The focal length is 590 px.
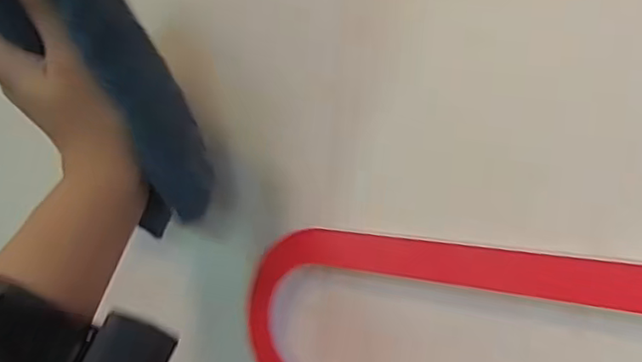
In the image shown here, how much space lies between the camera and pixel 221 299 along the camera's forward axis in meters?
0.397

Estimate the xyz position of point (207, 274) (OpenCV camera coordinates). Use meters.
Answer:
(-0.073, 0.060, 0.397)

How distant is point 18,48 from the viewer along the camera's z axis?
0.960 ft

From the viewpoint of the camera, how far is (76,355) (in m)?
0.283

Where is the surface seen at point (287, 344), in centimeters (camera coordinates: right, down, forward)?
(-1.8, 8.8, 33.0)

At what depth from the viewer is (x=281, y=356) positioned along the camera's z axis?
331 millimetres

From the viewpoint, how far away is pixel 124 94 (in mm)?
279

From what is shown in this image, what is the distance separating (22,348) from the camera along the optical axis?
27.9 centimetres

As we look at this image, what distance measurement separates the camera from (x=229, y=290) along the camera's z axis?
0.399 meters

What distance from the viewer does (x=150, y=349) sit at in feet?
0.952

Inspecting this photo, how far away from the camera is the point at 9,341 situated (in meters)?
0.276

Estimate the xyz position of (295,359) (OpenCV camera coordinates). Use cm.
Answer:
(-1.3, 9.6, 33.1)
